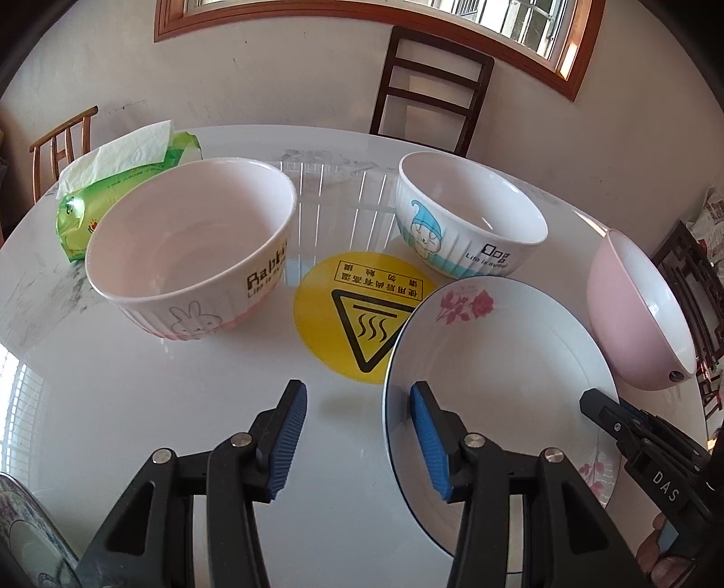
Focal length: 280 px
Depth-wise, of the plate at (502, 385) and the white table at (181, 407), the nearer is the white table.
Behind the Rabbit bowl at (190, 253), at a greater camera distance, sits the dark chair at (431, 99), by 20.3 inches.
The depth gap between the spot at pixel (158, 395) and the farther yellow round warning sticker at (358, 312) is 2.0 inches.
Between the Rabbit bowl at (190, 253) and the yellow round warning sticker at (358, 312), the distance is 4.5 inches.
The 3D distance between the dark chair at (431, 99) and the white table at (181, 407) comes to 38.3 inches.
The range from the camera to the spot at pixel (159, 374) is 4.8 inches.
